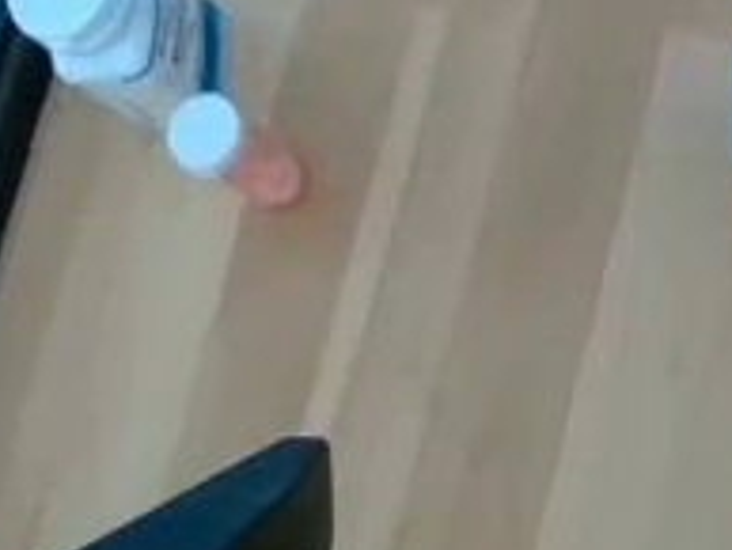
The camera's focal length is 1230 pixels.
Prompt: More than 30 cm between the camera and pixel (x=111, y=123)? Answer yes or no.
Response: yes

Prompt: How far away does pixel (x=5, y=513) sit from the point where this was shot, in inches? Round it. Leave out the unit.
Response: 19

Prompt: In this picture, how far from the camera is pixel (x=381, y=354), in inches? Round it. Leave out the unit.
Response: 18

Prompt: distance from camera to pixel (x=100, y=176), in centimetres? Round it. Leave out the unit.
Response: 51

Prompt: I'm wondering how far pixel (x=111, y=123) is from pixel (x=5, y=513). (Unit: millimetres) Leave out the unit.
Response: 156

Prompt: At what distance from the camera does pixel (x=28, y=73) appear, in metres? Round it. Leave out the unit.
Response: 0.52

